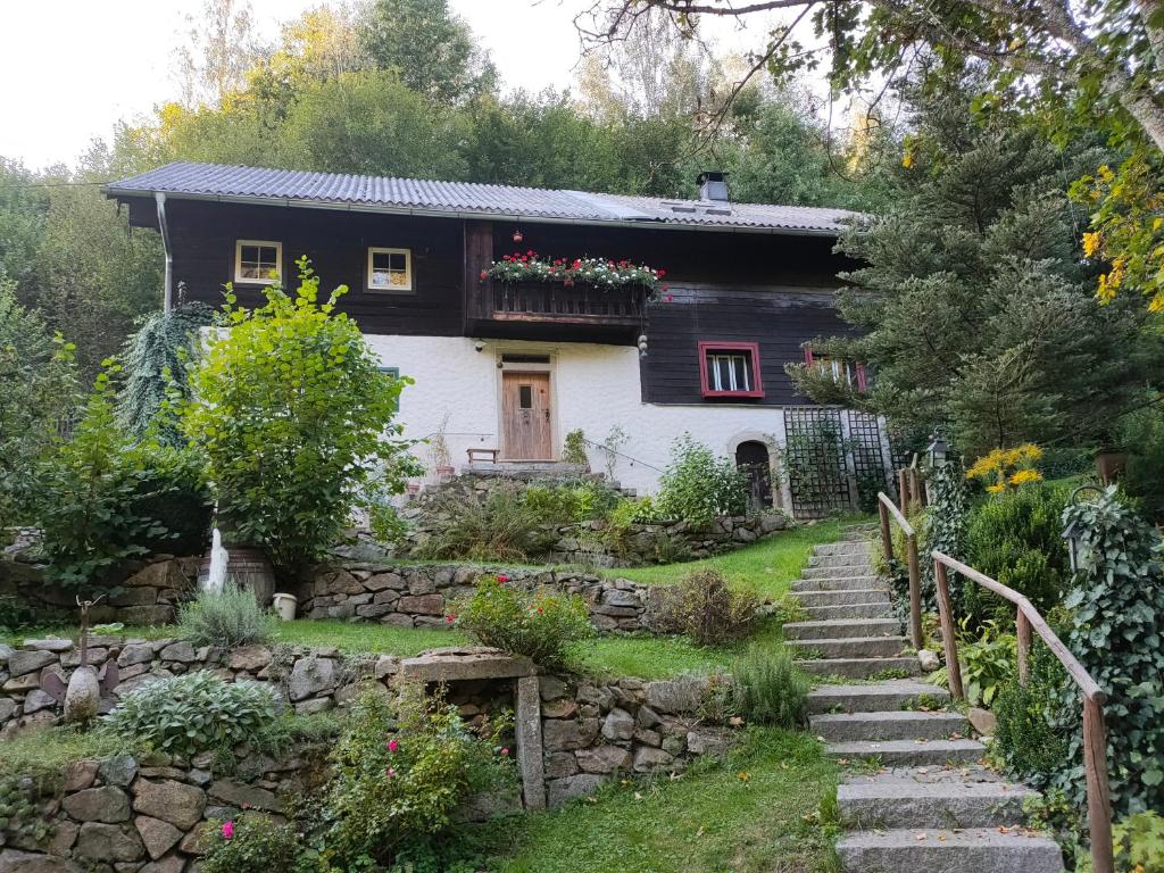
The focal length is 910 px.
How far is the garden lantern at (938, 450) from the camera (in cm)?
859.4
